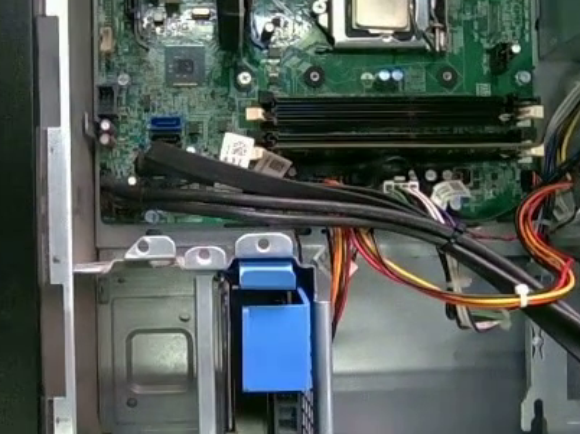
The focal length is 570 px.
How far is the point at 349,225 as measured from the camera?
0.835 ft

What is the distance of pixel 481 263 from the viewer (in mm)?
258

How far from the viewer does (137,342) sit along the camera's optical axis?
31.2cm

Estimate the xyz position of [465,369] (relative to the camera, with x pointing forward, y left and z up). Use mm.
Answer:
(340, -102, -90)

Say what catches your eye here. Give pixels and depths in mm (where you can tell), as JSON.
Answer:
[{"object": "cables", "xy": [449, 257]}, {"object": "disk", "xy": [274, 342], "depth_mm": 170}]

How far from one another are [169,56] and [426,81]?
5.63 inches

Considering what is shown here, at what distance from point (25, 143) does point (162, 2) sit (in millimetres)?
190

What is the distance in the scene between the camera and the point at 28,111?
0.488 ft

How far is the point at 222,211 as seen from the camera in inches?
9.57

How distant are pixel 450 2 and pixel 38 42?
0.826ft

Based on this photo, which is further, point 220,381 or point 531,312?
point 531,312

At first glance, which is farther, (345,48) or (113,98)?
(345,48)

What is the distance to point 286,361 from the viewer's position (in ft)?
0.558

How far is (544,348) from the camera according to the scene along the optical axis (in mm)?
285

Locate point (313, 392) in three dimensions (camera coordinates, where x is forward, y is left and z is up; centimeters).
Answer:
(18.0, -0.7, -5.6)

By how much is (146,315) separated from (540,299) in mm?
198

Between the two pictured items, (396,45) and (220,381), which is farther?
(396,45)

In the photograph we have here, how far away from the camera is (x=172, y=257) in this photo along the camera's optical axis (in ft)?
0.554
